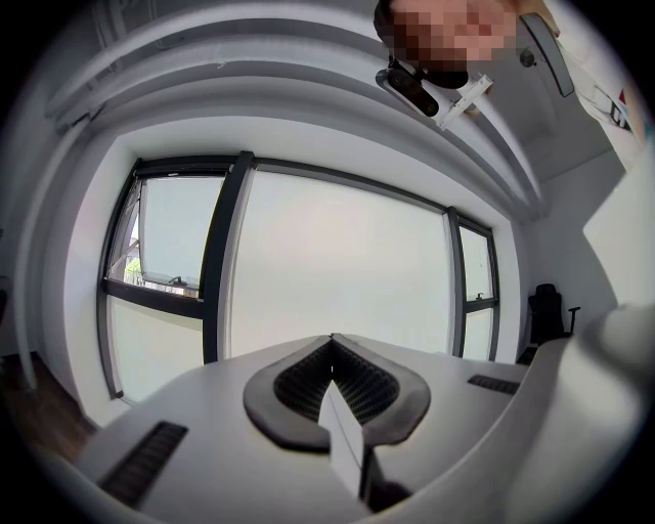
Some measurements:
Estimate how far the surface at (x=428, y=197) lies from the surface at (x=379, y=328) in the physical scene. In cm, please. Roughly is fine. 108 cm
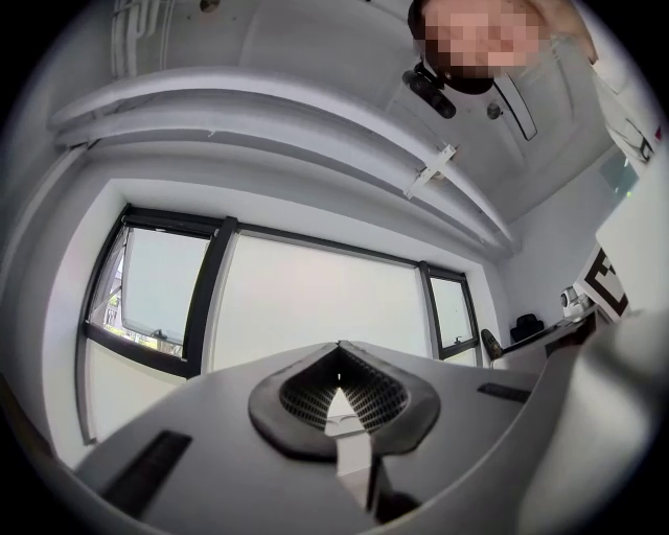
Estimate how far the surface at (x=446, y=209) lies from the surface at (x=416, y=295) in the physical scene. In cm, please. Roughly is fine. 79 cm
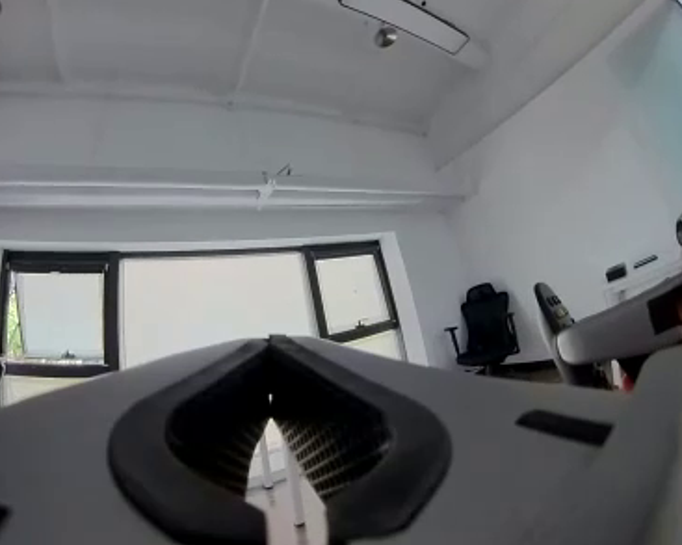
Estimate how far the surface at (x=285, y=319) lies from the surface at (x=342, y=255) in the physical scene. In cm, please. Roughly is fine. 87 cm
